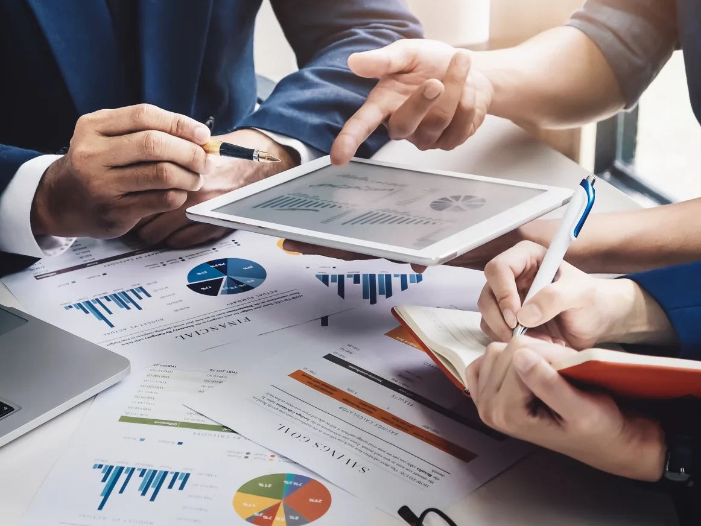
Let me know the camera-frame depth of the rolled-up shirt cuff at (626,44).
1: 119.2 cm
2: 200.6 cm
1: 119.2 cm
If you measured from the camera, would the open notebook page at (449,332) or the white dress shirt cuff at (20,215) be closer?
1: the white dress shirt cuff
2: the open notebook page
2: the open notebook page
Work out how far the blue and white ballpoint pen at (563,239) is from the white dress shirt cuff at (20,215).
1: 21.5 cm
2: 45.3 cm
2: 45.3 cm
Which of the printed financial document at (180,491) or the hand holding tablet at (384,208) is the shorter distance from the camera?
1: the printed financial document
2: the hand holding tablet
1: the printed financial document
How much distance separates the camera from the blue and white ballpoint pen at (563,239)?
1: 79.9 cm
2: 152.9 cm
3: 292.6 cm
1: 79.9 cm
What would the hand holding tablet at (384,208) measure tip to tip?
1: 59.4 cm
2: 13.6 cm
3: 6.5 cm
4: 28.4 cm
4: 28.4 cm
